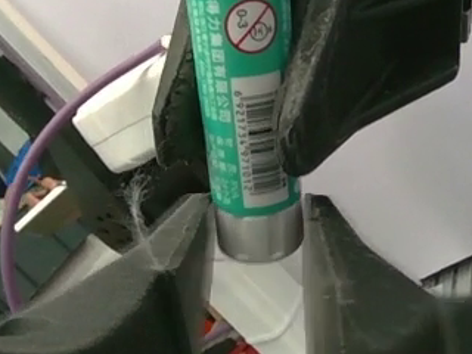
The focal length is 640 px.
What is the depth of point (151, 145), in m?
0.416
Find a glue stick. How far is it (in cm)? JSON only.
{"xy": [239, 65], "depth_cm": 11.6}
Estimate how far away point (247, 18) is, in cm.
11.3
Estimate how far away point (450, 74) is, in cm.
17.4
